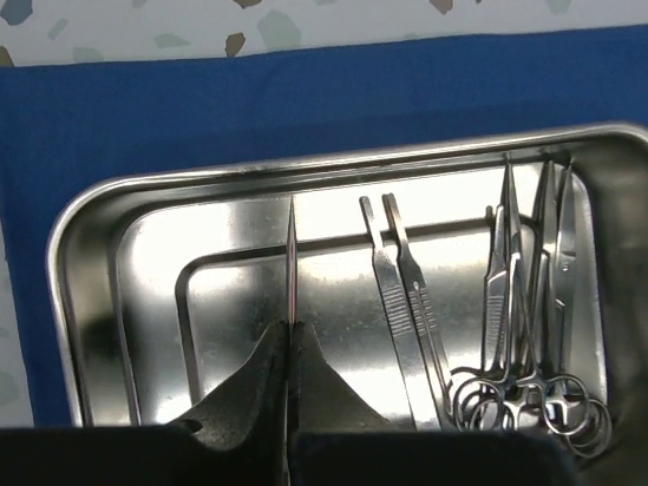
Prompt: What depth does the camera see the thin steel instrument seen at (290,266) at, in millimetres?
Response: 209 millimetres

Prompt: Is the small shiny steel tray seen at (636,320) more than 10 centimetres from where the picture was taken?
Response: yes

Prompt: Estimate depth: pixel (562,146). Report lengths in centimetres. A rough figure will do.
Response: 20 centimetres

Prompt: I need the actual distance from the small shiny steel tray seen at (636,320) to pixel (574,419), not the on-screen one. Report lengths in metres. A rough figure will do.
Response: 0.06 metres

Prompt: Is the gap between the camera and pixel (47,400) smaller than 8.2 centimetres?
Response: no

